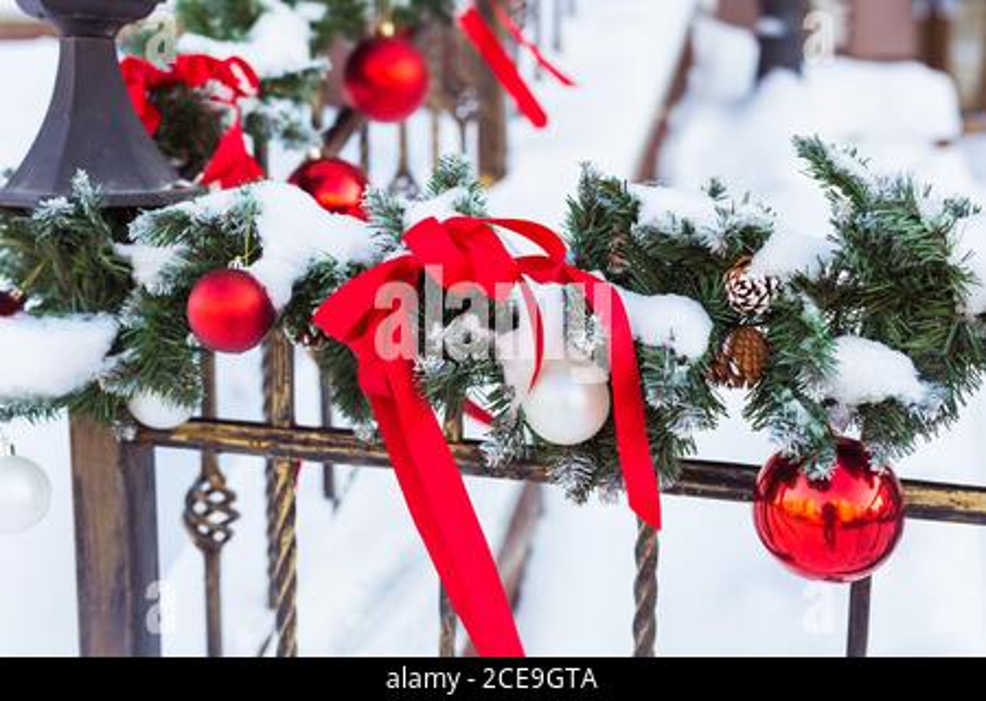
- Checking: how far is the pine cone at (741, 358) from the ribbon tail at (445, 515)?
- 7.6 inches
- Report the depth value at the small red bauble at (829, 515).
- 39.1 inches
- Roughly how far is the small red bauble at (829, 515) from the white ball ornament at (568, 401) in the actual scene?
- 6.3 inches
